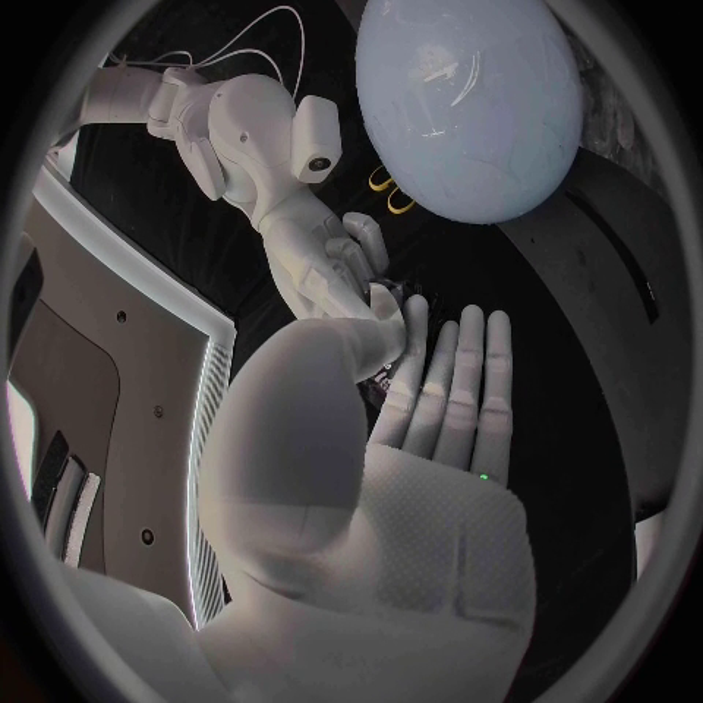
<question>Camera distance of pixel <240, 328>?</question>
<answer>148.2 centimetres</answer>
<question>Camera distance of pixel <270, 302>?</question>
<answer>128.5 centimetres</answer>
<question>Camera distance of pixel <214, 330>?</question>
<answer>136.8 centimetres</answer>
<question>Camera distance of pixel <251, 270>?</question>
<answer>126.3 centimetres</answer>
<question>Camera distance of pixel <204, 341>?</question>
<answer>127.1 centimetres</answer>
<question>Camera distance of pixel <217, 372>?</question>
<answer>130.9 centimetres</answer>
